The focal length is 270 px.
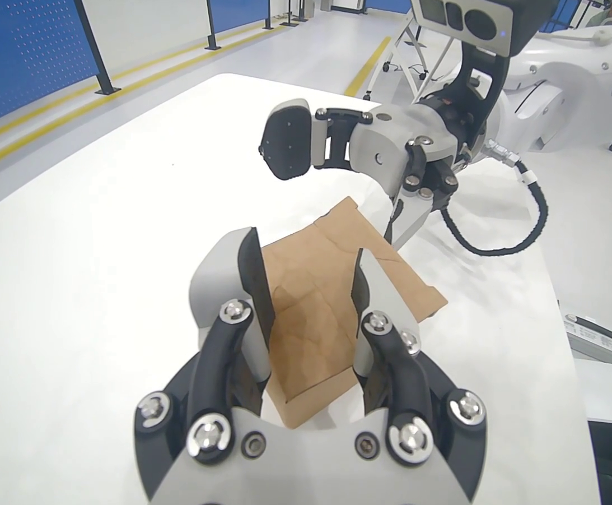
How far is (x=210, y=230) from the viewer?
0.902 ft

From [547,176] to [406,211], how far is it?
7.057ft

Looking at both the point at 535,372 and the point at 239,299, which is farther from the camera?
the point at 535,372

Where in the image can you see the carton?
[316, 298]

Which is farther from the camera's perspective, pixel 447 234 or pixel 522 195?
pixel 522 195

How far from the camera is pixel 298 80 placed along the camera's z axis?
7.671 ft

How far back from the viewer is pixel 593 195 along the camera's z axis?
156.0 cm

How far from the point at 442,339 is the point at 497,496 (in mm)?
105

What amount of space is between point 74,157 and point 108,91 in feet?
7.12

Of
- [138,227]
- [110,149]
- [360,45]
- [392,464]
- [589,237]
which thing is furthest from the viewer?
[360,45]

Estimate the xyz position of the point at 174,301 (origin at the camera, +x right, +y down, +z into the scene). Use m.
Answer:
(-0.109, 0.041, 0.222)

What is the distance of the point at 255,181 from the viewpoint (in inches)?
13.06

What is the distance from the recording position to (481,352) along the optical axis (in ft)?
0.69

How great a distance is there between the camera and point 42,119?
61.65 inches

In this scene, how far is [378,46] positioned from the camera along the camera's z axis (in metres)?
3.30

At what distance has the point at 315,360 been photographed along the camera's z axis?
4.70 inches

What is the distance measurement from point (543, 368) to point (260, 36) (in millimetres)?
4210

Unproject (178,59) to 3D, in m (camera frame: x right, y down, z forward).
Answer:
(-1.173, -1.771, 2.412)
